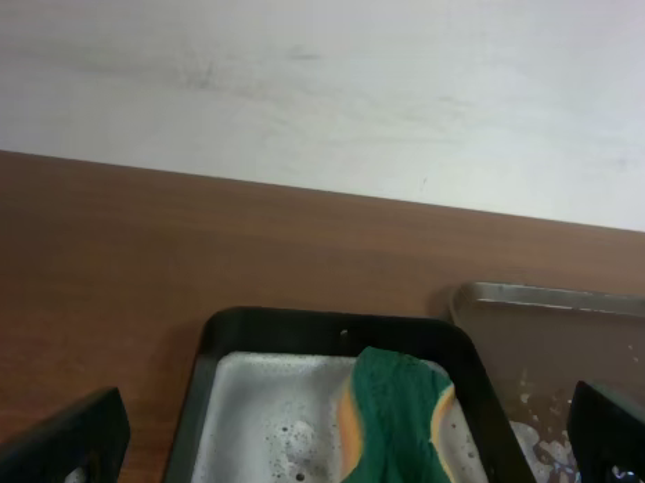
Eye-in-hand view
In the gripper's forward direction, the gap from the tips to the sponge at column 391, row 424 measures 0.120 metres.
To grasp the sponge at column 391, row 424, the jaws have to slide right.
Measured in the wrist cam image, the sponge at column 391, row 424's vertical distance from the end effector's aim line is 0.135 metres down.
